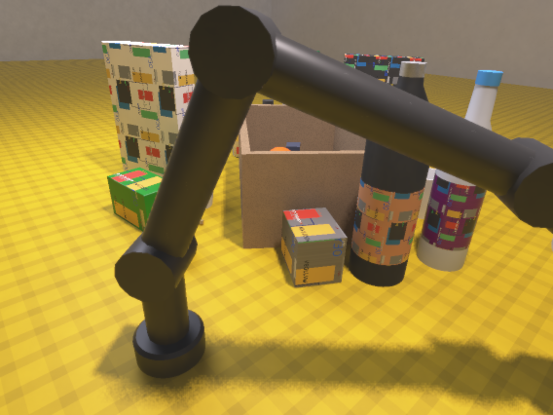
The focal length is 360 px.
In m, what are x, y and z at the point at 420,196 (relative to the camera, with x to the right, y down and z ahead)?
(0.194, -0.015, 0.479)

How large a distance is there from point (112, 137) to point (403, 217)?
1.01m

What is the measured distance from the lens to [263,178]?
0.56 metres

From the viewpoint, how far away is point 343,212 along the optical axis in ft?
1.99

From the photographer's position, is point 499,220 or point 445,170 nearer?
point 445,170

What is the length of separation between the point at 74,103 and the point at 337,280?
5.166 ft

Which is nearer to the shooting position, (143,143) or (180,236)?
(180,236)

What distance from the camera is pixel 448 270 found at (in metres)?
0.57

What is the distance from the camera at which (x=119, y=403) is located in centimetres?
36.5

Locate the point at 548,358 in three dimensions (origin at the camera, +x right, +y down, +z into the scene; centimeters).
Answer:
(32.5, 18.1, 42.4)

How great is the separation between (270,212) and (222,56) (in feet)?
1.21

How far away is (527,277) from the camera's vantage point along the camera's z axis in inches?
22.25

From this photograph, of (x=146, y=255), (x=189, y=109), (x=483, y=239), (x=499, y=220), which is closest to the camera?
(x=189, y=109)

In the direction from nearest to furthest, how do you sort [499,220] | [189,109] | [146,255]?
[189,109], [146,255], [499,220]

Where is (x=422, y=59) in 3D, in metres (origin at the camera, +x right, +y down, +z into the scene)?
(0.354, -0.359, 0.858)

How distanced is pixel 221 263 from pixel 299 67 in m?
0.39

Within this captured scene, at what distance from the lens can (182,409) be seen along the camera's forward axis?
361mm

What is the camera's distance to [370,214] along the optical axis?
49.5 centimetres

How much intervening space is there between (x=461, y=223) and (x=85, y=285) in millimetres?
561

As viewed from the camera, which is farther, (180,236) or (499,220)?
(499,220)

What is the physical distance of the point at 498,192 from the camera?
297 mm

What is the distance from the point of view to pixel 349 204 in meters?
0.60

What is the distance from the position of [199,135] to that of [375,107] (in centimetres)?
13.4
